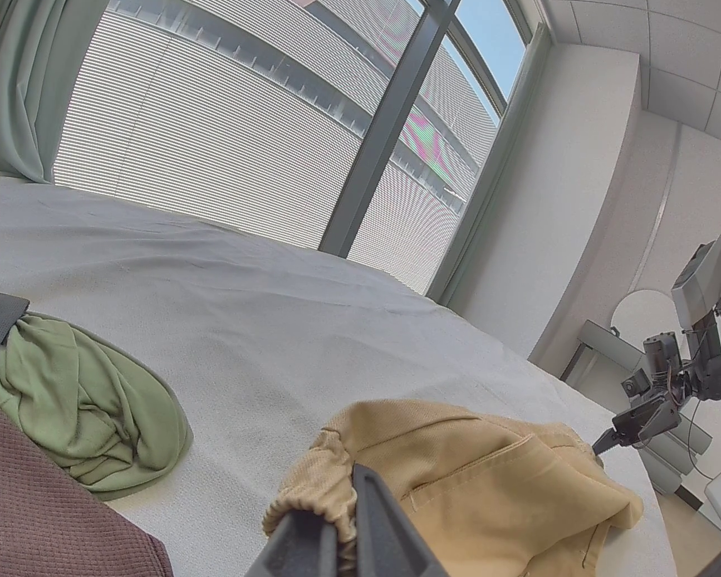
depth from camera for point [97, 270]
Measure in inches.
10.6 in

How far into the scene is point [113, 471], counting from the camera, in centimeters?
9.7 cm

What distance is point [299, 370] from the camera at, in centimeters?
29.8 cm

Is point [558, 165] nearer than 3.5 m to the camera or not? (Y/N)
Y

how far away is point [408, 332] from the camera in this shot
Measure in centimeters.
63.7 cm

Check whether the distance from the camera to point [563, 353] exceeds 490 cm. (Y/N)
N

